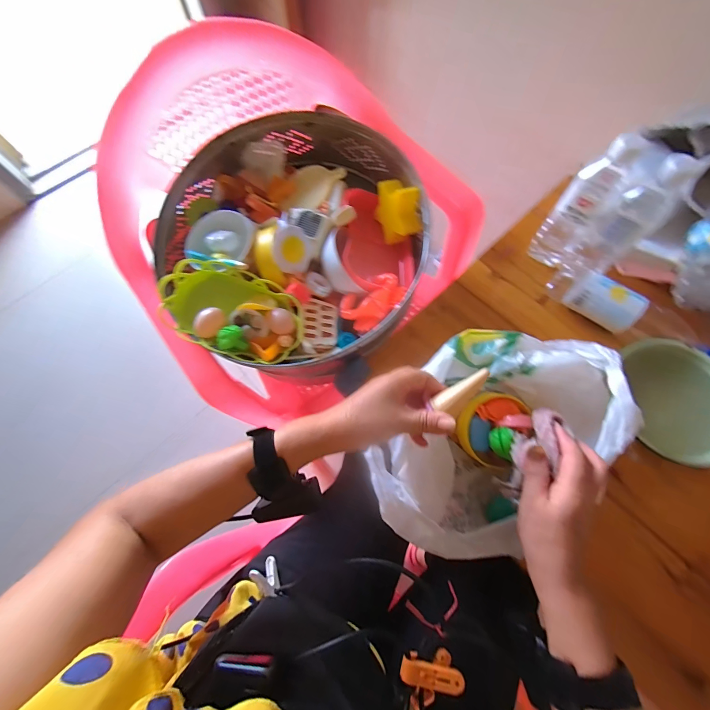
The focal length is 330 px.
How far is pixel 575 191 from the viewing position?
18.88 inches

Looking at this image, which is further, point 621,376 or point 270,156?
point 270,156

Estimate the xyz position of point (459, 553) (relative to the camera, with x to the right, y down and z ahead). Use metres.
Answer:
(0.124, 0.236, 0.398)

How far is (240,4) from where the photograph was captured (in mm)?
931

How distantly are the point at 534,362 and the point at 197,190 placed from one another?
0.57 meters

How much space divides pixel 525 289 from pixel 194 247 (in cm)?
54.9

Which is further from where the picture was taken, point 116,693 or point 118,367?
point 118,367

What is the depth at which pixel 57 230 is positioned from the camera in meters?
1.22

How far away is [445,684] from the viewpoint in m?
0.30

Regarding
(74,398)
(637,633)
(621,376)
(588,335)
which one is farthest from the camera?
(74,398)

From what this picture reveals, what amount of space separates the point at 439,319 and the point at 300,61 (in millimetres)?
483

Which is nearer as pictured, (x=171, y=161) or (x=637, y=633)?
(x=637, y=633)

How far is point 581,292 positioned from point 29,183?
6.709 feet

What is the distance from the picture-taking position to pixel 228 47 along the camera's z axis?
50.6cm

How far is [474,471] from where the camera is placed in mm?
456

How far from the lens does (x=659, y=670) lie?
15.86 inches

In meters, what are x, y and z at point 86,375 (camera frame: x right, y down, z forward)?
(-1.087, 0.085, 1.357)

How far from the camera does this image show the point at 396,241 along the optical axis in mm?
561

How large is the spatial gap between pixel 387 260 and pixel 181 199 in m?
0.34

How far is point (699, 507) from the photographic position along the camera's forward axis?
17.53 inches

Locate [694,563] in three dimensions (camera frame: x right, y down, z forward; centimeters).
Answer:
(43.8, 26.9, 43.2)

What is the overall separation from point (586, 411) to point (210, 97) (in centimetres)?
71.1

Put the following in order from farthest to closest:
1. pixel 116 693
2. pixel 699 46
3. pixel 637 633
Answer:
pixel 699 46 → pixel 637 633 → pixel 116 693
